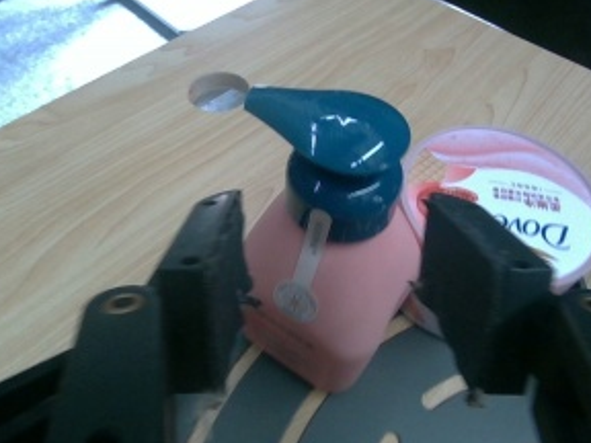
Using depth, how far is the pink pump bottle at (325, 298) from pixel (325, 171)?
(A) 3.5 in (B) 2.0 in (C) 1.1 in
B
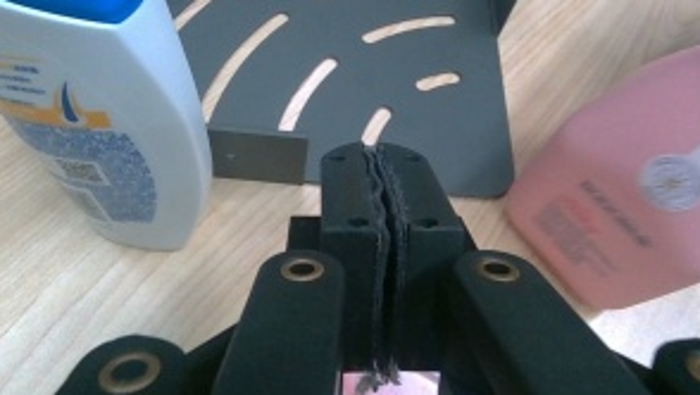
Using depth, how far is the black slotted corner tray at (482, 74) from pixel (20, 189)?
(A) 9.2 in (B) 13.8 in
A
